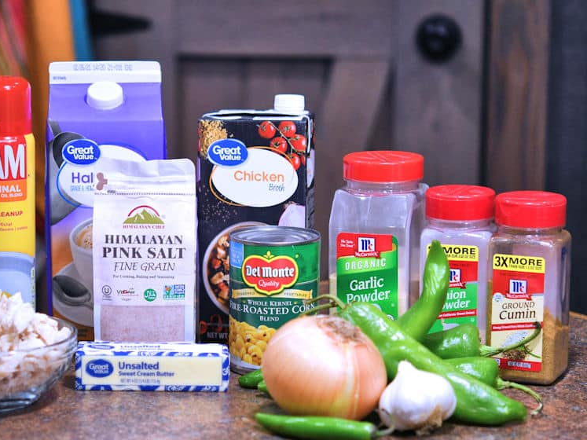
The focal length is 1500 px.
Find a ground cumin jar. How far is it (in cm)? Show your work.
Pixel: (530, 285)
Endpoints: (529, 191), (530, 383)
Size in the image = √((530 − 529)² + (383 − 191)²) = 192 px
True size ≈ 14.7 cm
Distance from the camera = focal length × true size / size in the image = 1500 × 14.7 / 192 = 114.8 cm
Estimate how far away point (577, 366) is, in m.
1.219
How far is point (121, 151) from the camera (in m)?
1.243
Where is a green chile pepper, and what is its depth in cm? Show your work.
Pixel: (423, 359)
Endpoints: (321, 296), (523, 419)
Size in the image = √((523 − 321)² + (419 − 296)²) = 237 px
True size ≈ 17.4 cm
Distance from the camera = focal length × true size / size in the image = 1500 × 17.4 / 237 = 110.1 cm
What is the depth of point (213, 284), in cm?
124.8
